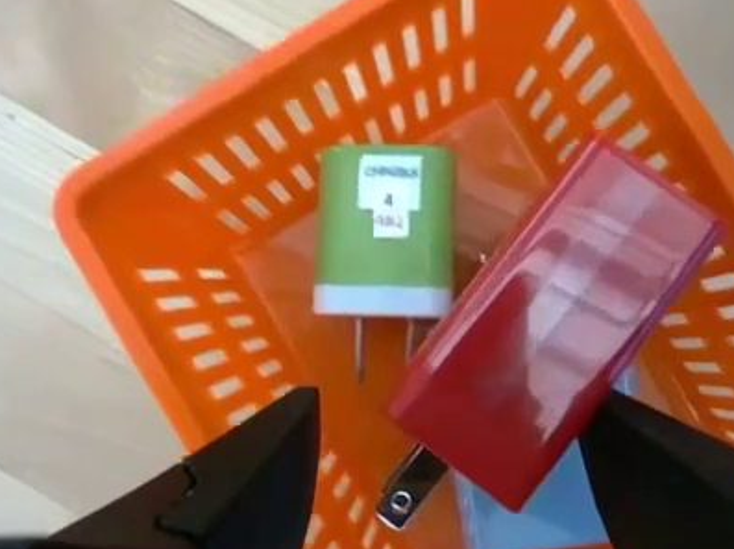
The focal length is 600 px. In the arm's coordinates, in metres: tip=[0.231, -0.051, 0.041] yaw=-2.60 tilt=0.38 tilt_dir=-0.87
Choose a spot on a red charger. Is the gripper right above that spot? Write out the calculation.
Red charger: pixel (551, 333)
Where the gripper would land: (459, 412)
Error right in the picture ≈ 0.013 m
Error up in the picture ≈ 0.014 m
Picture right, in the arm's axes = (cos(yaw), sin(yaw)) = (cos(-2.60), sin(-2.60)) = (-0.857, -0.516)
Picture up, in the arm's axes = (-sin(yaw), cos(yaw)) = (0.516, -0.857)
Move = error right × picture right + error up × picture up = 0.013 × (-0.857, -0.516) + 0.014 × (0.516, -0.857) = (-0.004, -0.019) m
Goal = tip + move = (0.231, -0.051) + (-0.004, -0.019) = (0.227, -0.070) m
Distance to move = √((-0.004)² + (-0.019)²) = 0.019 m
Lined up (within 0.02 m)? 0.019 < 0.02, so yes
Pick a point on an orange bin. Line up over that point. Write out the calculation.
Orange bin: pixel (183, 353)
Where the gripper would land: (459, 412)
Error right in the picture ≈ -0.053 m
Error up in the picture ≈ 0.009 m
Picture right, in the arm's axes = (cos(yaw), sin(yaw)) = (cos(-2.60), sin(-2.60)) = (-0.857, -0.516)
Picture up, in the arm's axes = (-sin(yaw), cos(yaw)) = (0.516, -0.857)
Move = error right × picture right + error up × picture up = -0.053 × (-0.857, -0.516) + 0.009 × (0.516, -0.857) = (0.050, 0.020) m
Goal = tip + move = (0.231, -0.051) + (0.050, 0.020) = (0.281, -0.031) m
Distance to move = √(0.050² + 0.020²) = 0.054 m
Lined up before the move (within 0.02 m)? 0.054 ≥ 0.02, so no
